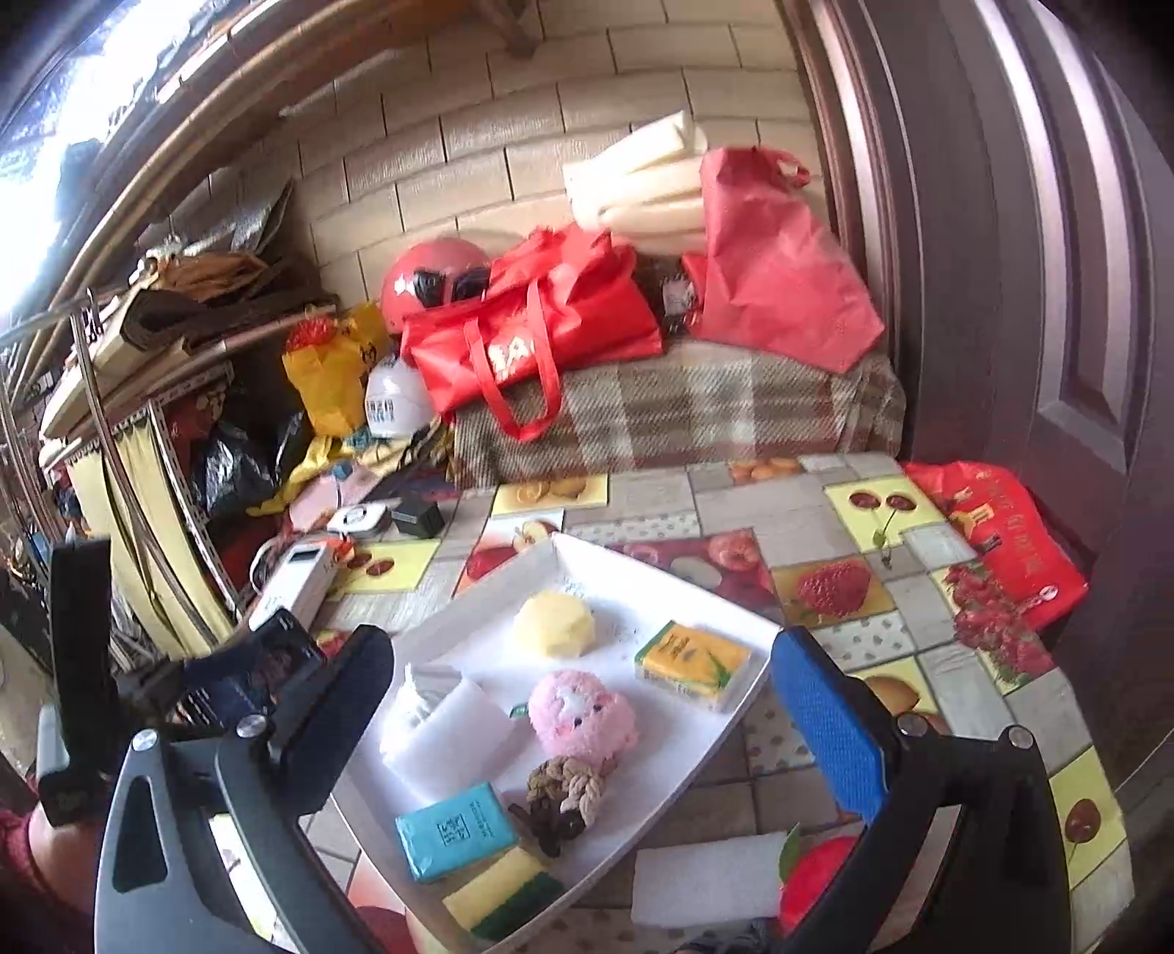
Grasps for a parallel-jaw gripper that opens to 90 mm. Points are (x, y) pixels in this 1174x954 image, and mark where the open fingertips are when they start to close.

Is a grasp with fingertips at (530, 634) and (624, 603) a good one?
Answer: No

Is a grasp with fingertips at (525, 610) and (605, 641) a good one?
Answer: Yes

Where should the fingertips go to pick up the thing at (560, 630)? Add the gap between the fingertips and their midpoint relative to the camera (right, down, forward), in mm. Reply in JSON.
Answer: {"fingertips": [[508, 649], [605, 618]], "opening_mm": 87, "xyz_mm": [-22, 117, 375]}

